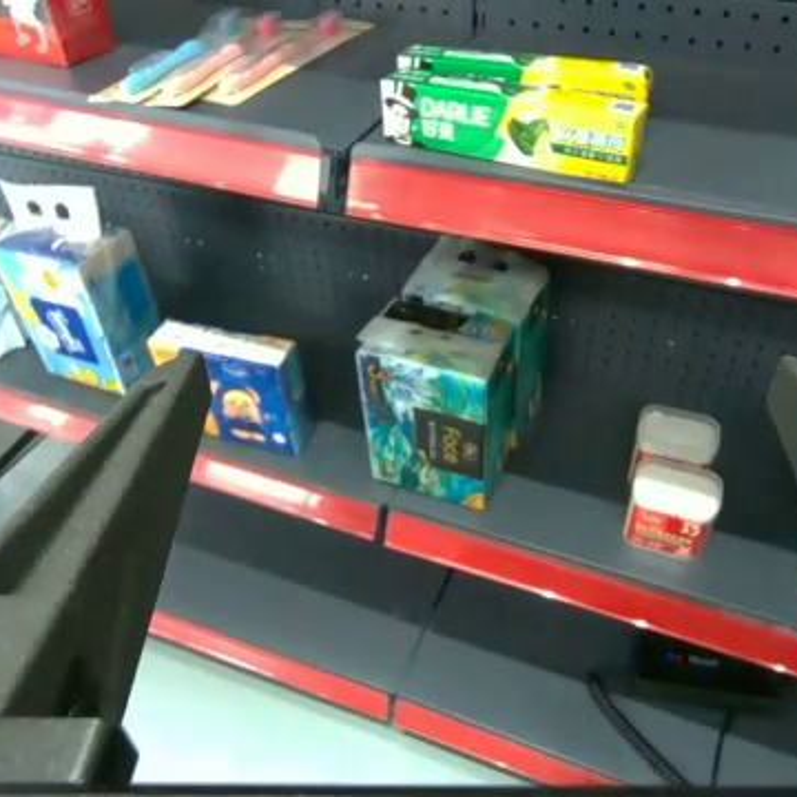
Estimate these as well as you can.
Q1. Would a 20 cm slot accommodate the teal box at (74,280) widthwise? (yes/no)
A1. yes

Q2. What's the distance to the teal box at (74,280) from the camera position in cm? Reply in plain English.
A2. Maybe 76.4 cm.

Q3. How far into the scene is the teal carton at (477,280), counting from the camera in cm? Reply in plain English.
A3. Approximately 73.7 cm.

